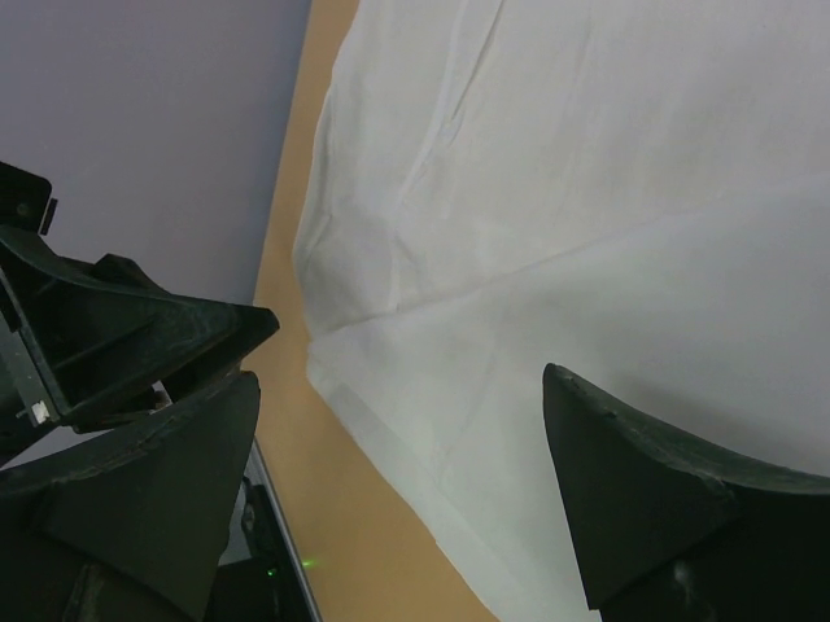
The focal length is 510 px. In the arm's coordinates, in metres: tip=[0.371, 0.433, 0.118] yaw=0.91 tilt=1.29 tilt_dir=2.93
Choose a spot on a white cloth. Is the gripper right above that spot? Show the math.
White cloth: at (580, 184)
Spot straight below the gripper: (571, 383)
Gap right in the image: about 0.013 m
Gap up in the image: about 0.072 m
Image right, in the arm's axes = (cos(yaw), sin(yaw)) = (cos(0.91), sin(0.91)) = (0.614, 0.790)
Image up, in the arm's axes = (-sin(yaw), cos(yaw)) = (-0.790, 0.614)
Move = gap right * image right + gap up * image up = 0.013 * (0.614, 0.790) + 0.072 * (-0.790, 0.614) = (-0.049, 0.054) m
New position = tip + move = (0.371, 0.433) + (-0.049, 0.054) = (0.322, 0.487) m
Length of the move = sqrt((-0.049)^2 + 0.054^2) = 0.073 m
Lined up (within 0.02 m)? 0.073 >= 0.02, so no
